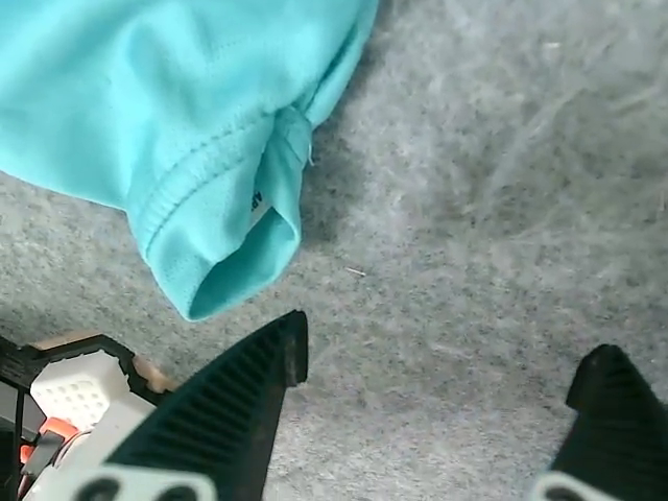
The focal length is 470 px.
Can you tell how far point [615, 33] is from the camera?
Answer: 104 millimetres
Can you tell how far point [649, 67] is from the camera?
Answer: 106 millimetres
Can you tell how far point [374, 453] is from the camera?
Answer: 240 millimetres
Can you tell how far point [625, 231] is from the camera?
Answer: 133 millimetres
